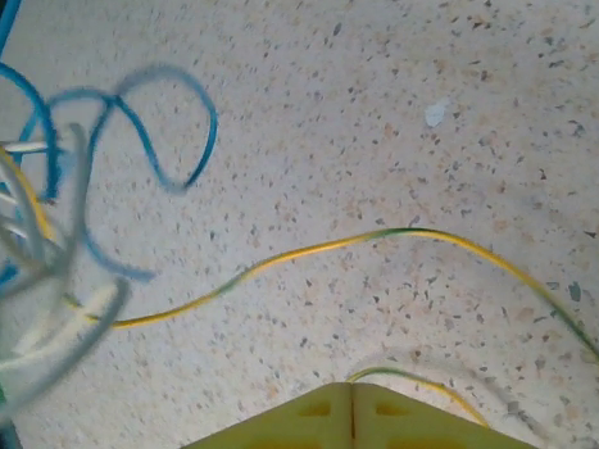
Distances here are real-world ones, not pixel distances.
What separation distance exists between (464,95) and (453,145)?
0.017 meters

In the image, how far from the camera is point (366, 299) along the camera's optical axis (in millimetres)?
172

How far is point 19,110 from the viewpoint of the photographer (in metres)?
0.429

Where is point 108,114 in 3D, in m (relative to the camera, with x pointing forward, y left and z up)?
(0.323, 0.118, 0.068)

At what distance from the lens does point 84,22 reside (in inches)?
14.72

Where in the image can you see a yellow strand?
(421,234)

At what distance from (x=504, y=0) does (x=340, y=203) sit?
0.287ft

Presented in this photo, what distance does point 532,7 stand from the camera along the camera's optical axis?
14.8 cm

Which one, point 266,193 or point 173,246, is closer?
point 266,193

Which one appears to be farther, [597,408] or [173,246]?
[173,246]

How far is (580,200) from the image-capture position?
0.130 metres

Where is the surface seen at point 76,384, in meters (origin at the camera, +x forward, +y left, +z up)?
(0.291, 0.124, -0.089)

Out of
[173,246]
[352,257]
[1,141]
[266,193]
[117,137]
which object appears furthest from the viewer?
[1,141]

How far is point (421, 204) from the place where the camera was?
0.163 m

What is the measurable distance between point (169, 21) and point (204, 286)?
6.29 inches

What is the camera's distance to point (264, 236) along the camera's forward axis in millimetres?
211

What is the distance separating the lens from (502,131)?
0.148m

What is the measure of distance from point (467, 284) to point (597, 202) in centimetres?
4.3
